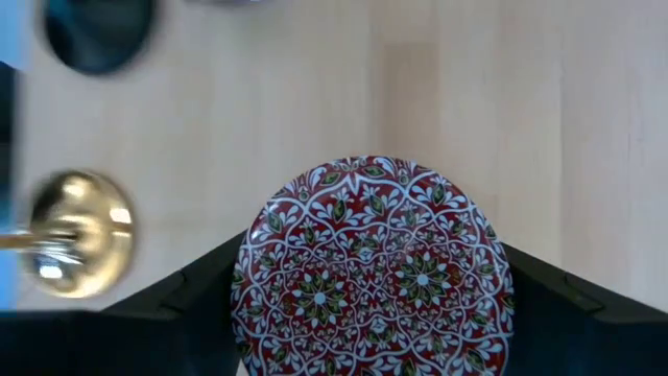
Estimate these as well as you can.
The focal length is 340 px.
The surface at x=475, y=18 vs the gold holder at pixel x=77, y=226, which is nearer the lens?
the gold holder at pixel x=77, y=226

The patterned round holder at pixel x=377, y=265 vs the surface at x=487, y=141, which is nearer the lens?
the patterned round holder at pixel x=377, y=265

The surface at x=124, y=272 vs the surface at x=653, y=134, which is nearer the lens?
the surface at x=124, y=272

